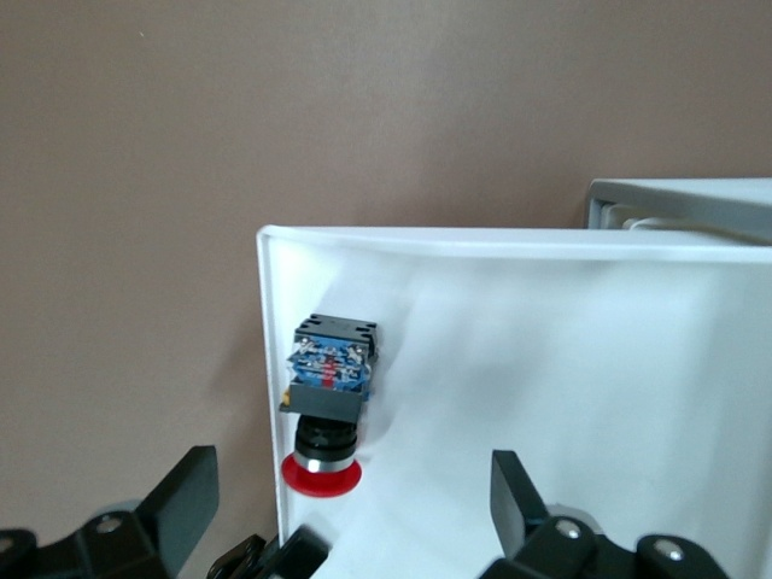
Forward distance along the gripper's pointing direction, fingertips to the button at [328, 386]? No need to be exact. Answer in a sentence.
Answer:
It's 4 cm.
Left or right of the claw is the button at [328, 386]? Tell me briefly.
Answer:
Confirmed: left.
